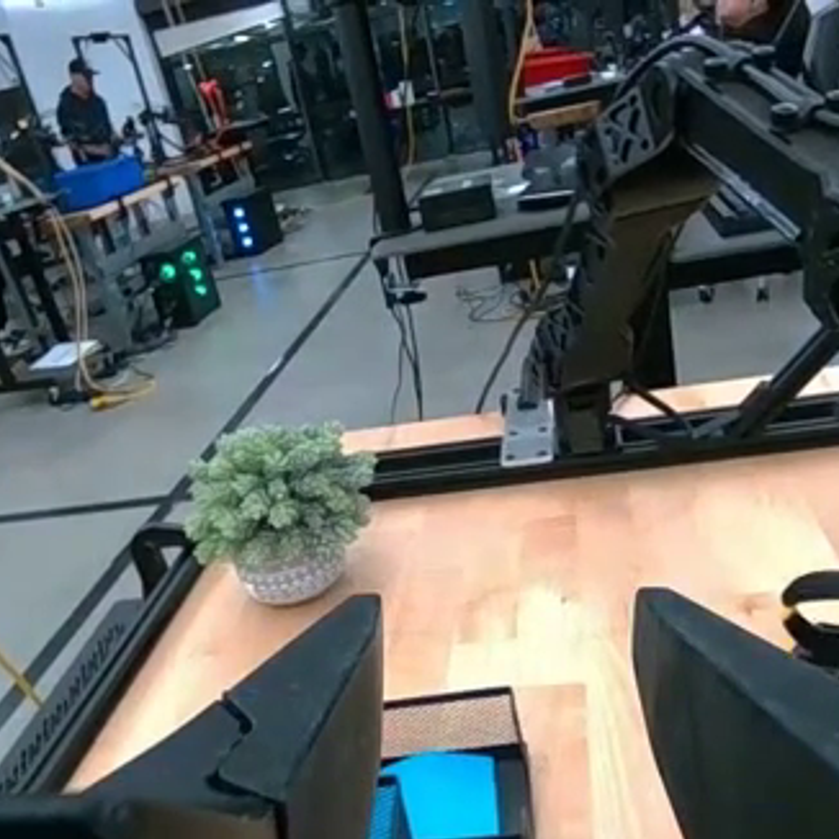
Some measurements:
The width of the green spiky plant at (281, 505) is 5.2 inches.
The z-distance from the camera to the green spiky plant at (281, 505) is 25.0 inches.
